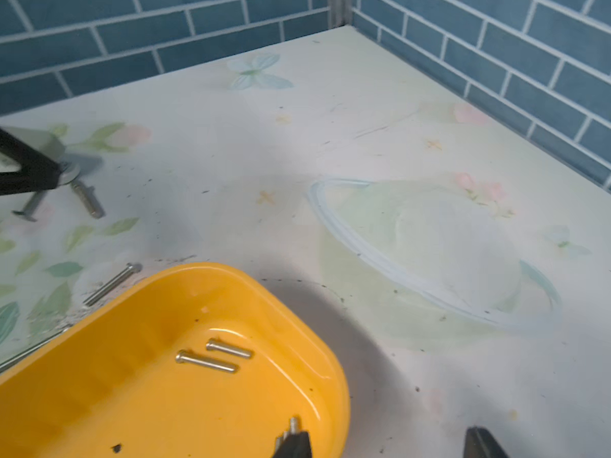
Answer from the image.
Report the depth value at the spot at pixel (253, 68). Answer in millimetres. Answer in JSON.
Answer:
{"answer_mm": 587}
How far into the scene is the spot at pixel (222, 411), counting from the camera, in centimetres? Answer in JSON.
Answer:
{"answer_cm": 25.4}
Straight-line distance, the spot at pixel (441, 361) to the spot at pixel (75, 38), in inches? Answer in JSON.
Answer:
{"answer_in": 23.4}
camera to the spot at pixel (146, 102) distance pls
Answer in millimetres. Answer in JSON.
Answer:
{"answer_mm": 525}
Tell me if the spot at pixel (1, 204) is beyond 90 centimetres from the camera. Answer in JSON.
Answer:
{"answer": false}
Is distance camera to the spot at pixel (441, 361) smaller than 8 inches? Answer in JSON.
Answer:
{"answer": false}
